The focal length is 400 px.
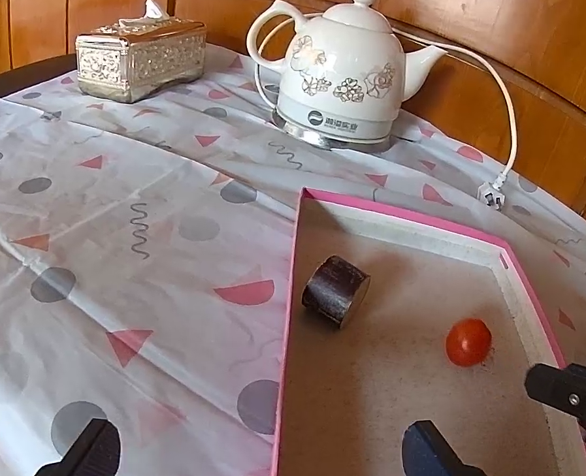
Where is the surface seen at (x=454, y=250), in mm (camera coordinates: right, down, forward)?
(135, 6, 318)

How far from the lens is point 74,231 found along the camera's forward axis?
0.26 metres

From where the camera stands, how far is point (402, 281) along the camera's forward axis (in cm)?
27.9

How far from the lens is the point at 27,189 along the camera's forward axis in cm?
29.2

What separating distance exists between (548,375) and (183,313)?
198mm

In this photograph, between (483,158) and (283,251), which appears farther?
(483,158)

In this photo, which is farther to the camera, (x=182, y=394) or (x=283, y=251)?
(x=283, y=251)

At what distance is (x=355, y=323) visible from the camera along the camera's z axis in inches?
9.26

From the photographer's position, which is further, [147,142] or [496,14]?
[496,14]

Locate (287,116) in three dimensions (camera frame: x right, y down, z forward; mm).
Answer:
(-4, -144, 461)

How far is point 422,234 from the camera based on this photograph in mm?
313

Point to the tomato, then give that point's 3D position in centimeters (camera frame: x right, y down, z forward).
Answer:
[468,342], at (10.4, 5.7, 21.4)

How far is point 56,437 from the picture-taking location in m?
0.14

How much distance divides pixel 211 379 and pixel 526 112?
509 mm

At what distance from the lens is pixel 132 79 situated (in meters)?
0.47

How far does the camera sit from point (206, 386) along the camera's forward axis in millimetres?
182

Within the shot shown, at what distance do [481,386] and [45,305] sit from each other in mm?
267

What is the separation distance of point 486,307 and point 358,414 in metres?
0.15

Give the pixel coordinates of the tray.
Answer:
(295,317)
